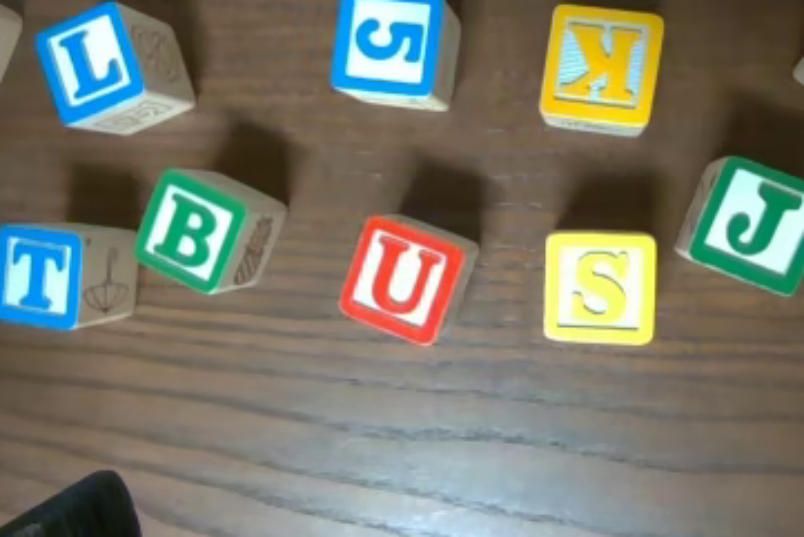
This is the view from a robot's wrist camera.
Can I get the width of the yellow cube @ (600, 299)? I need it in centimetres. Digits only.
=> 3
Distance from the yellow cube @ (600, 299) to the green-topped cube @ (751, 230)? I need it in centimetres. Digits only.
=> 4
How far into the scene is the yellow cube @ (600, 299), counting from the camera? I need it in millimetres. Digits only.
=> 199
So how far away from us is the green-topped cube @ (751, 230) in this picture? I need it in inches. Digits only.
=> 8
